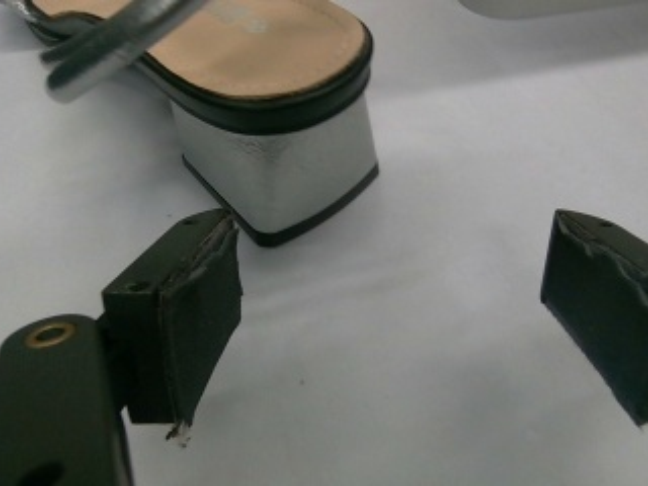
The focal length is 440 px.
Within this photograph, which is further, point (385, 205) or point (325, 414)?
point (385, 205)

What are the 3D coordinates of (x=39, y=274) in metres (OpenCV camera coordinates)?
(-0.084, 0.009, 0.139)

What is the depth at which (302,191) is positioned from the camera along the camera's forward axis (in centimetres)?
12.9

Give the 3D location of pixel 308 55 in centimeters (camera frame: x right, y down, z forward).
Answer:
(-0.3, -4.6, 10.7)

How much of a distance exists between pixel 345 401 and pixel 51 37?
0.19 m

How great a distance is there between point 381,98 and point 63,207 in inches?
4.70

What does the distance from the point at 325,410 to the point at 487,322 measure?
0.168ft

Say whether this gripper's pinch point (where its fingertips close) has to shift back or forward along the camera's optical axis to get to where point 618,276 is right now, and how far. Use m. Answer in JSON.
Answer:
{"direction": "back", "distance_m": 0.034}

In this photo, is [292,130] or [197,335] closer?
[197,335]

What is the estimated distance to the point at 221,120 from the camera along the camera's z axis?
0.10 meters

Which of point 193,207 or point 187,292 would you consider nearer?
point 187,292

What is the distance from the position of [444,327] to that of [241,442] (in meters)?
0.06

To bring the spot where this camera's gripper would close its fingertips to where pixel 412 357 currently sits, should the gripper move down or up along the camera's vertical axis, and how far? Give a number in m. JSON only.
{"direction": "down", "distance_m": 0.029}

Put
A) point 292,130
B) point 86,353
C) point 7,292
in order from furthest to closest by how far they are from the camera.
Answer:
point 7,292
point 292,130
point 86,353

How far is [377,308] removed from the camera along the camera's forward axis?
0.414 feet

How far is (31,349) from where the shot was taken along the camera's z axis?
0.217 feet

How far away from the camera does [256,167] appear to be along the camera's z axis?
0.392 feet

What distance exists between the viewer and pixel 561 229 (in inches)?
3.59

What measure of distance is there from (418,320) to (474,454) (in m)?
0.04

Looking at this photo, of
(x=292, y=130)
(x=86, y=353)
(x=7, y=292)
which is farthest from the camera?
(x=7, y=292)

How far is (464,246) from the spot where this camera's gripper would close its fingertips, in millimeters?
35

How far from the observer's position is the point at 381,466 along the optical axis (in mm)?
104

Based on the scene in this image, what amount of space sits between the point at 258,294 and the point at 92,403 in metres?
0.08

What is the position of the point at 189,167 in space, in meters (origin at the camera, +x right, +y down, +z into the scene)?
(-0.046, -0.026, 0.156)

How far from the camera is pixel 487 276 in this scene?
0.426ft

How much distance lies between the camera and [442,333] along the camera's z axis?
0.12 meters

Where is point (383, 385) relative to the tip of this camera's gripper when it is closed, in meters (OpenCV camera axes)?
(-0.004, 0.036, 0.004)
